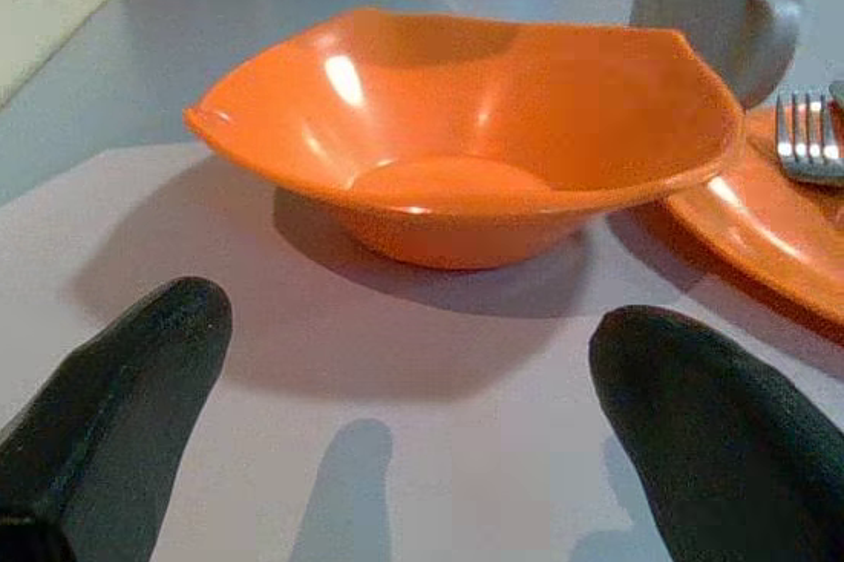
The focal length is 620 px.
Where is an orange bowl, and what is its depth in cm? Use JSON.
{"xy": [461, 141], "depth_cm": 28.5}
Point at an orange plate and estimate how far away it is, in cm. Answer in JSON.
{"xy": [777, 227], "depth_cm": 22.9}
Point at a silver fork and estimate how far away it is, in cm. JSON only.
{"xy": [808, 150], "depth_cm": 26.0}
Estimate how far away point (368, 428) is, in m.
0.16
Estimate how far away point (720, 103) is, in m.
0.21
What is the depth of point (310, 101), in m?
0.27
